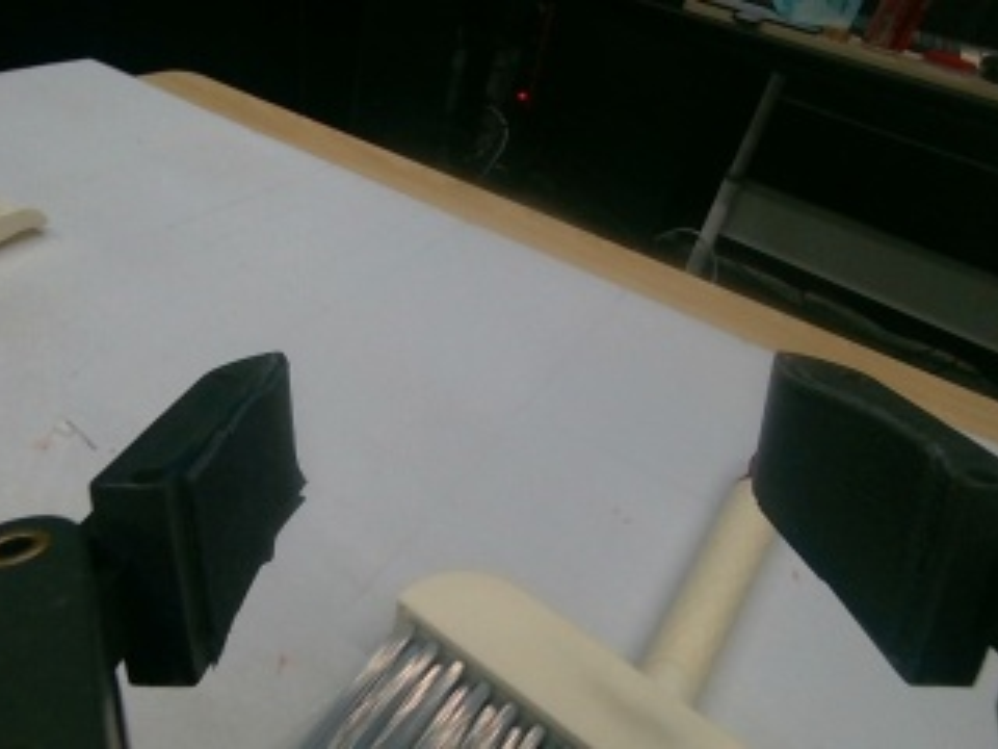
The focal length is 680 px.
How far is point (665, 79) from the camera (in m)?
1.645
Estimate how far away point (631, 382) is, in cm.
36.0
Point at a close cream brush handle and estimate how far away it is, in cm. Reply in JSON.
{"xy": [734, 550], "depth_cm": 27.5}
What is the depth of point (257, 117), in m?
0.593
